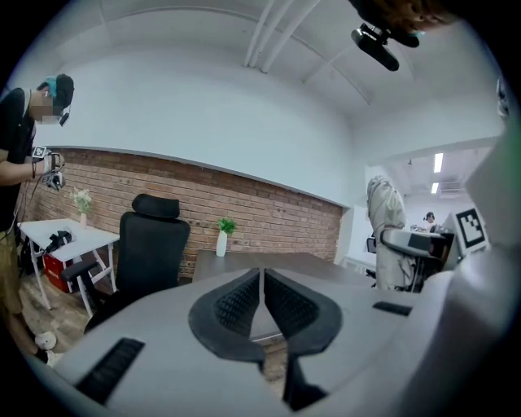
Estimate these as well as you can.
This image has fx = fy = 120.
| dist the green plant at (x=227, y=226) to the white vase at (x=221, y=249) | 19.2 cm. |
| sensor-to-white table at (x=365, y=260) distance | 117.9 cm. |
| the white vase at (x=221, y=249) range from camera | 89.5 cm. |
